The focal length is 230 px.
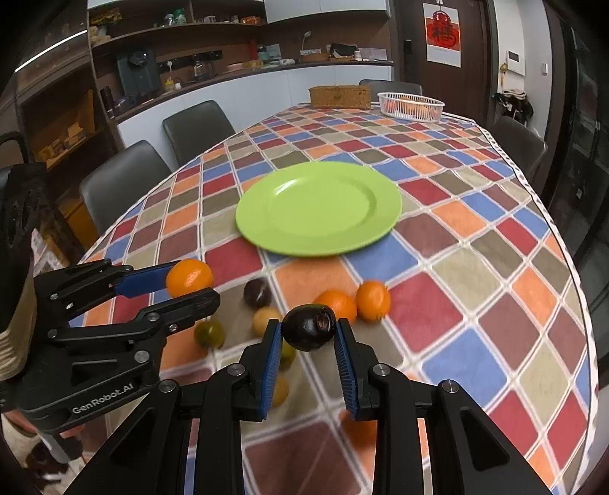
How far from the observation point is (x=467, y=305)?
0.611ft

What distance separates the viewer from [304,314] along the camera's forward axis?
4.45 inches

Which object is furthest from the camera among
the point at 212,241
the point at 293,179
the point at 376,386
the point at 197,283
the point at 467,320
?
the point at 293,179

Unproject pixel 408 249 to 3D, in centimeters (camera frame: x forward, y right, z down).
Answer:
(24.4, 11.2, -1.5)

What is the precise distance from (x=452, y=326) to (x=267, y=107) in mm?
1815

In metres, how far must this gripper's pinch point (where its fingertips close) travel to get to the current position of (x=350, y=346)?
0.039

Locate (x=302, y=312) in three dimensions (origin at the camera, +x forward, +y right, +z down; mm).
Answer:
(114, -3, 25)

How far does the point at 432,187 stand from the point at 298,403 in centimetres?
35.4

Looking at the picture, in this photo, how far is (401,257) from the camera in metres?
0.237

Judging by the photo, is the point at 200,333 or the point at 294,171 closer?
the point at 200,333

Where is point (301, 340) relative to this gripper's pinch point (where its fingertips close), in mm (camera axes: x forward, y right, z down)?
(-19, -5, 2)

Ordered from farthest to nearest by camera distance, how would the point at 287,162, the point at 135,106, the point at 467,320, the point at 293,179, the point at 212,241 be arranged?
the point at 135,106, the point at 287,162, the point at 293,179, the point at 212,241, the point at 467,320

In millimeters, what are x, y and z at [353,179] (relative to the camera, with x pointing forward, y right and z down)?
(337, 68, -126)

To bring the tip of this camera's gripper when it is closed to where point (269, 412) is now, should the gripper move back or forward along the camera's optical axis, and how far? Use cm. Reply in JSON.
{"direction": "forward", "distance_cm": 1.9}

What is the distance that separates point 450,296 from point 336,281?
11.5 cm

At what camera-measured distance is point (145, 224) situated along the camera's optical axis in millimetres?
363

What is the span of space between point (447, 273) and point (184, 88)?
4.459ft

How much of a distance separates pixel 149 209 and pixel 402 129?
2.252 ft

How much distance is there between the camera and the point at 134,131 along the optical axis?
0.699 metres

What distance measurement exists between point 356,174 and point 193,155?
0.943m

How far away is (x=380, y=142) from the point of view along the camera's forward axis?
0.482 m

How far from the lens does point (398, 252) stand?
24.3 centimetres

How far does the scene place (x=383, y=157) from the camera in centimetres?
41.6

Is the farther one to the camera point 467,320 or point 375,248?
point 375,248

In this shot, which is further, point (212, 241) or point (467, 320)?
point (212, 241)

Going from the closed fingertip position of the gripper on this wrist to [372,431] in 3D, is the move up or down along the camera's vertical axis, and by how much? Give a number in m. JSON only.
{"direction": "down", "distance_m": 0.066}

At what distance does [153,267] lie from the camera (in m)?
0.138
